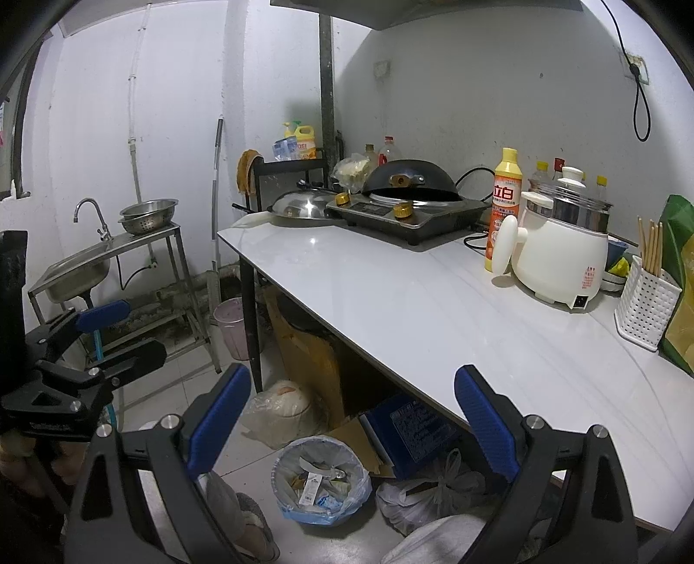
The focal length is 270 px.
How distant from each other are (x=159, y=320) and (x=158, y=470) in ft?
5.157

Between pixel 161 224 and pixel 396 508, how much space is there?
1275 millimetres

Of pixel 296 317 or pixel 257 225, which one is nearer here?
pixel 296 317

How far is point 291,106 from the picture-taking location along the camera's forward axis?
3.616ft

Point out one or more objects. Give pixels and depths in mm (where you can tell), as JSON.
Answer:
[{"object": "bin", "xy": [323, 482], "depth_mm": 588}, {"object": "colander", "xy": [148, 215], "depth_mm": 808}, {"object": "steel sink", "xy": [83, 269]}]

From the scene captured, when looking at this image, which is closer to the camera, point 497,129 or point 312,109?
point 497,129

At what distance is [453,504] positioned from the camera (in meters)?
0.431

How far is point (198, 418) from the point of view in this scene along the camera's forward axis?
0.228ft

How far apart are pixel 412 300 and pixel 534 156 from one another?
2.083 ft

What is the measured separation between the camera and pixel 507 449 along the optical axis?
0.061 meters

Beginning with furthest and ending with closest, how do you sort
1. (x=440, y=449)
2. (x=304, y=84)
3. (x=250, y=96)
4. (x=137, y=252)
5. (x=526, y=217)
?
1. (x=137, y=252)
2. (x=304, y=84)
3. (x=250, y=96)
4. (x=440, y=449)
5. (x=526, y=217)

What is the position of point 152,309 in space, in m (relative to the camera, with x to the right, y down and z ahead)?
(-1.266, 0.121, 1.338)

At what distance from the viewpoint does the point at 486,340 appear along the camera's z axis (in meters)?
0.292

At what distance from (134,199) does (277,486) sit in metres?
1.593

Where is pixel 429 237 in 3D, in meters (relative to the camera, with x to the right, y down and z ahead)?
(0.187, -0.127, 0.613)

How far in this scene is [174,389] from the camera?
104.9cm

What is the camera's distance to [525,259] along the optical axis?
0.366 meters

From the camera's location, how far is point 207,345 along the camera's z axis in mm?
1122
